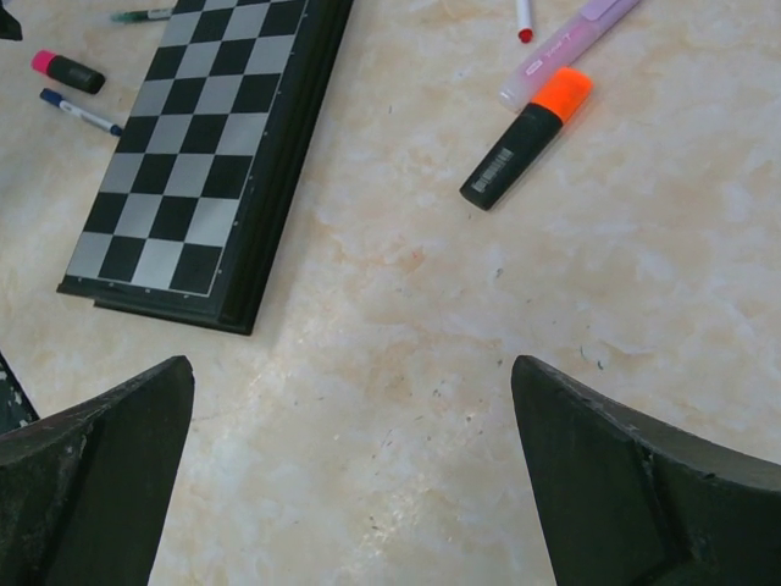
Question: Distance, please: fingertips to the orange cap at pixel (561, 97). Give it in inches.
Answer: 11 inches

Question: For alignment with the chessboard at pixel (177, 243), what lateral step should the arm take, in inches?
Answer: left by 5 inches

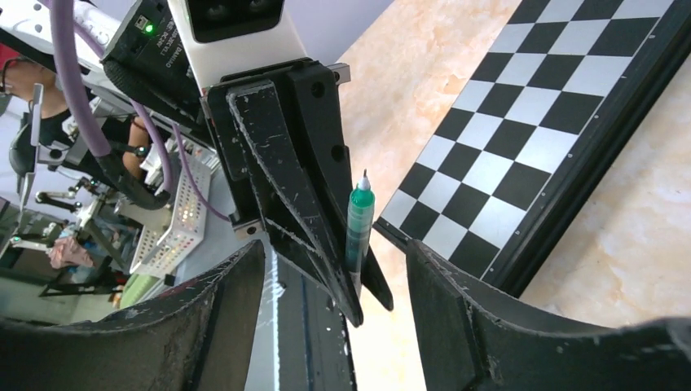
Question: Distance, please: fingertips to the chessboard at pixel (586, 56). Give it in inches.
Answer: 11 inches

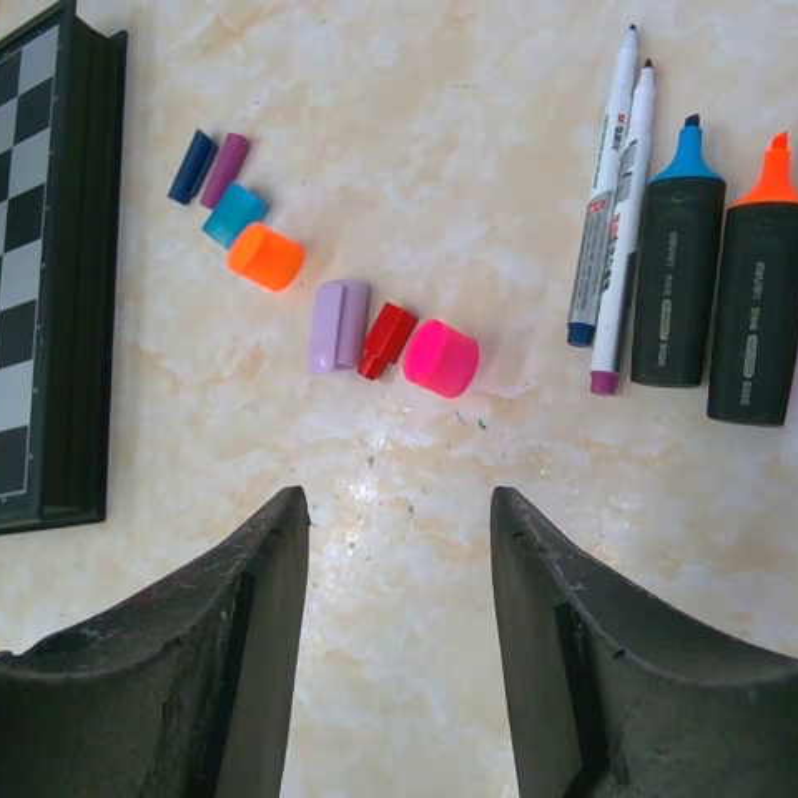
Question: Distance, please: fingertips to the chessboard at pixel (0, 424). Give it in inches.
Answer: 13 inches

